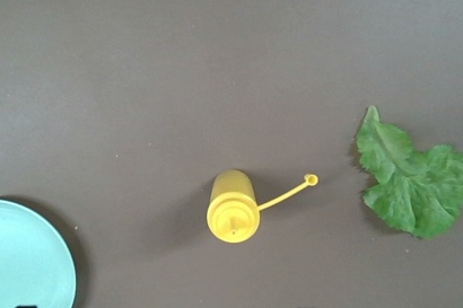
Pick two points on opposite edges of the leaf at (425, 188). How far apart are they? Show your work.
Physical size ≈ 13.5 cm
Opposite edges: (360, 155), (461, 207)
Size in the image = √((461 - 360)² + (207 - 155)²) = 114 px
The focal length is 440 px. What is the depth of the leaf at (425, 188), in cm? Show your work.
Distance = focal length × physical size / size in the image = 440 × 13.5 / 114 = 52.1 cm
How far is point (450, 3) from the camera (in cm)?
49.0
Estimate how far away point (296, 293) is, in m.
0.545
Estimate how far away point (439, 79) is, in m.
0.502
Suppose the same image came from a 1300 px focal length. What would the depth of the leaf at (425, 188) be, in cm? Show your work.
Distance = focal length × physical size / size in the image = 1300 × 13.5 / 114 = 153.9 cm
